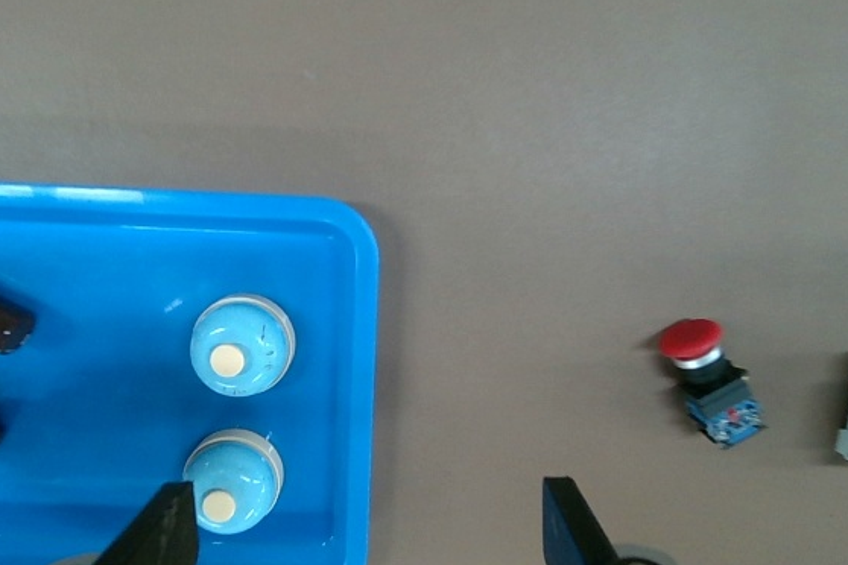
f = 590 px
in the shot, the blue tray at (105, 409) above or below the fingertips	above
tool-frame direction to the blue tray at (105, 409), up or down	down
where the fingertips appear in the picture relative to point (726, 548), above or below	above
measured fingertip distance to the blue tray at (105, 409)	29 centimetres
